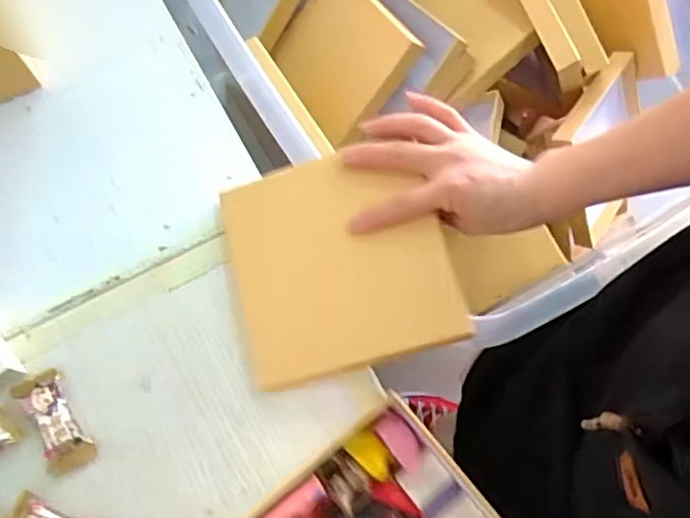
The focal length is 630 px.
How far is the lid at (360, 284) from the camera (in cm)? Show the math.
Edge pixels: (234, 292), (442, 234)
Physical size: about 17.0 cm
Size in the image = sqrt((442 - 234)^2 + (292 - 234)^2) = 216 px
Distance = focal length * physical size / size in the image = 630 * 17.0 / 216 = 49.6 cm
